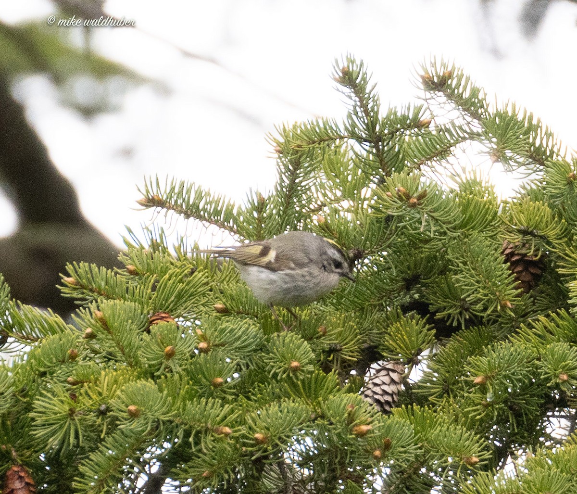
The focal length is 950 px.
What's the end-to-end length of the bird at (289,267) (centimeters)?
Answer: 9.5cm
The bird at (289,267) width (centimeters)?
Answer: 4.8cm
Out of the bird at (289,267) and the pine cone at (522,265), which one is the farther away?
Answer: the bird
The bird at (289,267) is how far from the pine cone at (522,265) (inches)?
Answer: 6.8in
